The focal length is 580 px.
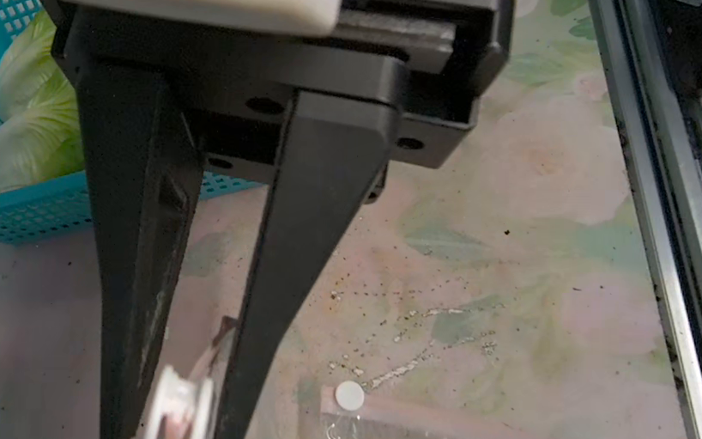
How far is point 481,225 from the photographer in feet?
1.456

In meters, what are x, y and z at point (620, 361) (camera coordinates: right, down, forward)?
(0.143, 0.073, 0.407)

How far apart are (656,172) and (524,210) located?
9.2cm

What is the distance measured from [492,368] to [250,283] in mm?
316

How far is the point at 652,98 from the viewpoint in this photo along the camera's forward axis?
48.8 centimetres

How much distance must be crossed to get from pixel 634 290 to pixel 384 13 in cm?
34.7

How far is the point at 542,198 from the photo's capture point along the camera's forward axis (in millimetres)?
451

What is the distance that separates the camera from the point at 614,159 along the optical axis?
0.463 meters

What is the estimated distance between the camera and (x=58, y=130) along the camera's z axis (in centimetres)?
37.3

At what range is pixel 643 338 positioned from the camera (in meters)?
0.412

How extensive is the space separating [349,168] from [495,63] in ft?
0.116

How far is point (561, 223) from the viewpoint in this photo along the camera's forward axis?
1.455 ft

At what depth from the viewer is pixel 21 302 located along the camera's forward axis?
1.396ft

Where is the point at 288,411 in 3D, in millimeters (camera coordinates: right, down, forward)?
(-44, 115, 391)

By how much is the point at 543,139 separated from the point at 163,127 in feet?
1.296

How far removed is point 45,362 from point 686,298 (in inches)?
16.78

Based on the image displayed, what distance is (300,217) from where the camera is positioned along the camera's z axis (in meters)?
0.112

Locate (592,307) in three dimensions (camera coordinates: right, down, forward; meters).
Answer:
(0.134, 0.047, 0.419)
